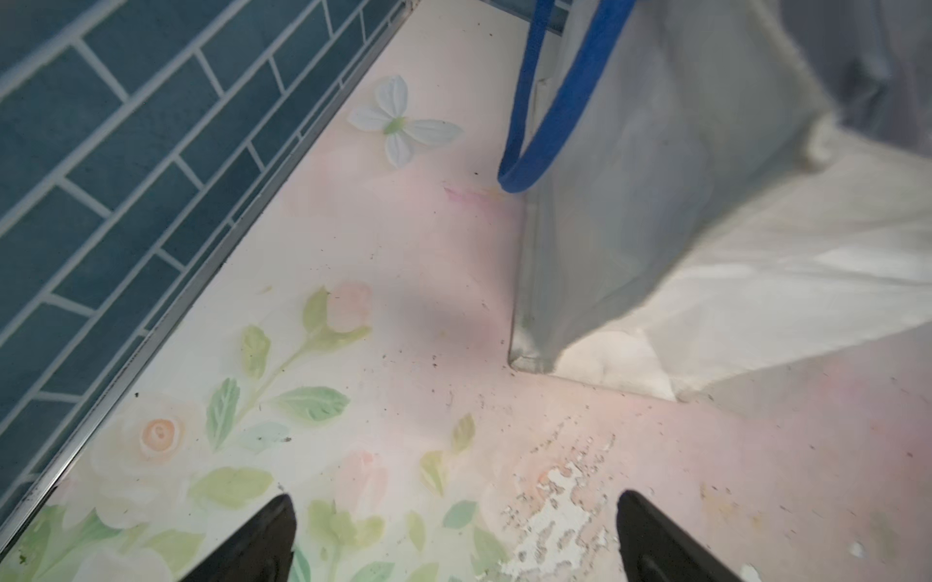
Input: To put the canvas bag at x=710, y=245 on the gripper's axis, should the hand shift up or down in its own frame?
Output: up
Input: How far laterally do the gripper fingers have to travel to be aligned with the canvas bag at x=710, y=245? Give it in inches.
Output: 2.9 to the right
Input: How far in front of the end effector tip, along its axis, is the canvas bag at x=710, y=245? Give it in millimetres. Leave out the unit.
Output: 30
